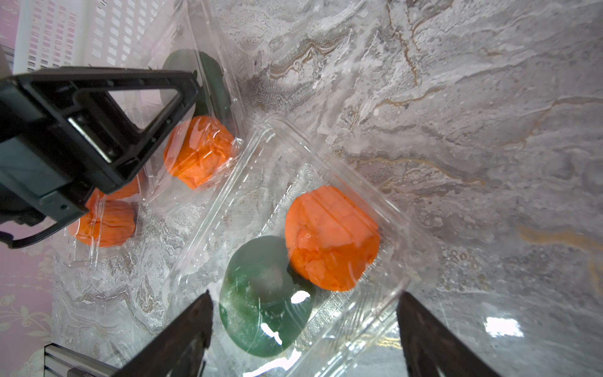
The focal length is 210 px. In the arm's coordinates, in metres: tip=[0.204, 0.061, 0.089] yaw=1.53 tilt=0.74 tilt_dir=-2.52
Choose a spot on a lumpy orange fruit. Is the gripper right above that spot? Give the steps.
Lumpy orange fruit: pixel (331, 234)
Where the gripper would land: (331, 282)
Gap right in the image ≈ 0.002 m
Gap up in the image ≈ 0.026 m
Image right, in the arm's axes = (cos(yaw), sin(yaw)) = (cos(1.53), sin(1.53)) = (0.041, 0.999)
Image up, in the arm's axes = (-sin(yaw), cos(yaw)) = (-0.999, 0.041)
Move = gap right × image right + gap up × image up = 0.002 × (0.041, 0.999) + 0.026 × (-0.999, 0.041) = (-0.026, 0.003) m
New position = tip + move = (0.204, 0.061) + (-0.026, 0.003) = (0.178, 0.064) m
Distance to move = √((-0.026)² + 0.003²) = 0.026 m
Lined up (within 0.02 m)? 0.026 ≥ 0.02, so no
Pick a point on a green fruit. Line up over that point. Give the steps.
Green fruit: pixel (267, 297)
Where the gripper would land: (331, 282)
Gap right in the image ≈ -0.037 m
Gap up in the image ≈ -0.012 m
Image right, in the arm's axes = (cos(yaw), sin(yaw)) = (cos(1.53), sin(1.53)) = (0.041, 0.999)
Image up, in the arm's axes = (-sin(yaw), cos(yaw)) = (-0.999, 0.041)
Move = gap right × image right + gap up × image up = -0.037 × (0.041, 0.999) + (-0.012) × (-0.999, 0.041) = (0.010, -0.037) m
New position = tip + move = (0.204, 0.061) + (0.010, -0.037) = (0.214, 0.024) m
Distance to move = √(0.010² + (-0.037)²) = 0.038 m
Already lined up (within 0.02 m)? 0.038 ≥ 0.02, so no
